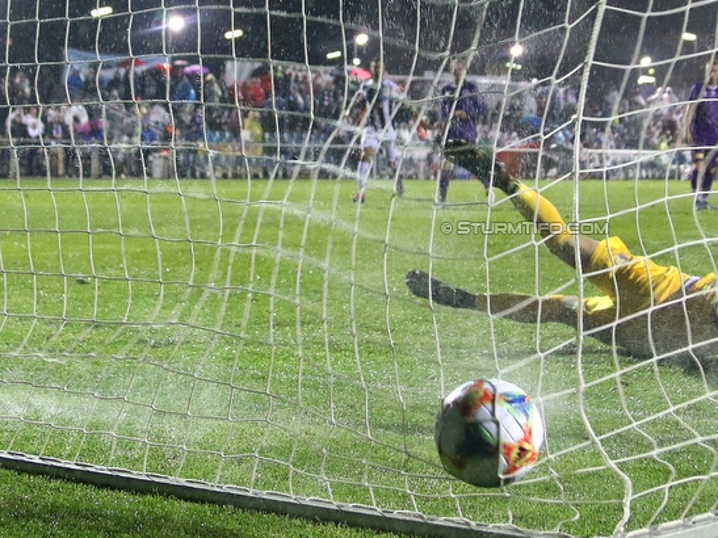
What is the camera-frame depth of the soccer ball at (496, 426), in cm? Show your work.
Opposite edges: (434, 433), (545, 433)
Physical span across the line of sight: about 27.2 cm
Span in pixels = 545 - 434 = 111 px
Focal length: about 1170 px
Depth = focal length * physical span / span in pixels = 1170 * 27.2 / 111 = 286.7 cm
